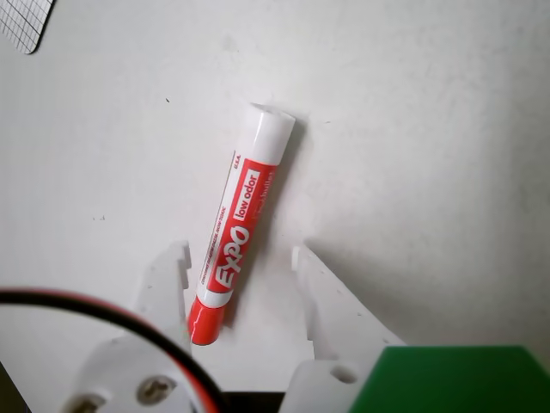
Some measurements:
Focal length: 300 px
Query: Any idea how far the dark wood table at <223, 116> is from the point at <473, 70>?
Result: The camera can't see the dark wood table from here.
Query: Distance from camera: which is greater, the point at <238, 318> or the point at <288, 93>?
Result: That would be the point at <238, 318>.
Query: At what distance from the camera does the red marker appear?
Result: Roughly 0.12 metres from the viewpoint.
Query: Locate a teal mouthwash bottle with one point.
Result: The camera can't see the teal mouthwash bottle from here.
